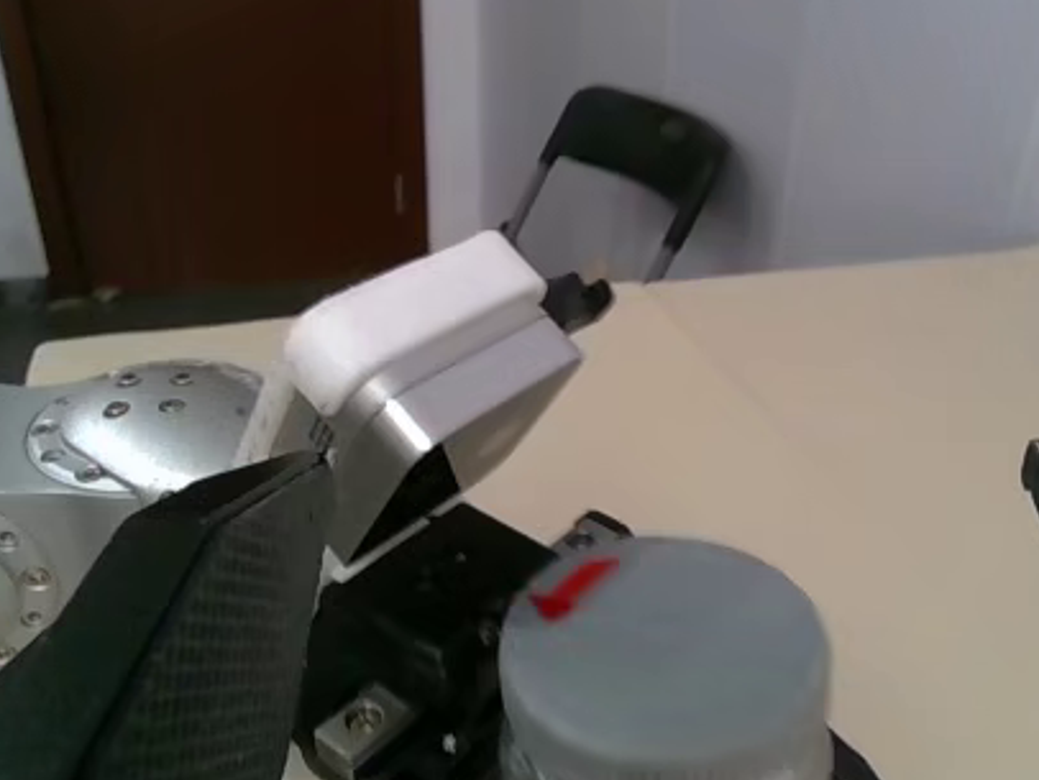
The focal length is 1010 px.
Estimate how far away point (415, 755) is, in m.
0.171
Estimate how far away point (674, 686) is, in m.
0.141
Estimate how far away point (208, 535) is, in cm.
7.5
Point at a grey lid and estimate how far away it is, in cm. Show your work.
Position in the image: (679, 689)
Edges: (500, 670), (827, 670)
Size in the image = 827 − 500 = 327 px
Physical size ≈ 4.7 cm
Distance = focal length × physical size / size in the image = 1010 × 4.7 / 327 = 14.5 cm
